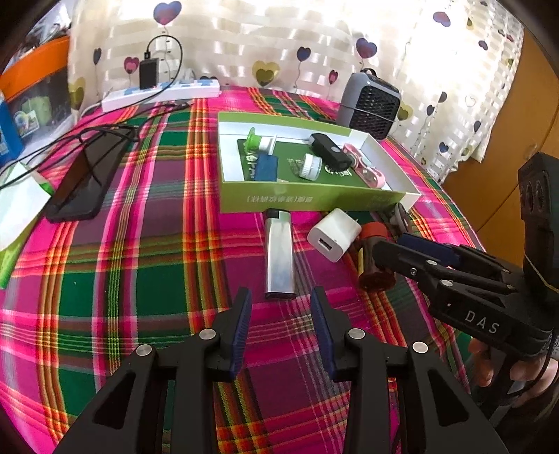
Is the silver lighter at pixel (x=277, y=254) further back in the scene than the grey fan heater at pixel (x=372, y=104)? no
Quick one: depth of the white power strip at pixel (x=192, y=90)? Depth: 33 centimeters.
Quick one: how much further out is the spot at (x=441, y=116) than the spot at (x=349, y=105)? The spot at (x=441, y=116) is farther by 29 centimeters.
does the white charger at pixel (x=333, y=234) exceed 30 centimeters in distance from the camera no
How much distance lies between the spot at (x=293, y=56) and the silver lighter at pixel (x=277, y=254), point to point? About 52 centimeters apart.
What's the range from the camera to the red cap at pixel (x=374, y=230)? That's 18 centimeters.
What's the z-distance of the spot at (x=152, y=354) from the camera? It's about 6 centimeters away.
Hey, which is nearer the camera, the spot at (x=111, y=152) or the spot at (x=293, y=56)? That's the spot at (x=111, y=152).
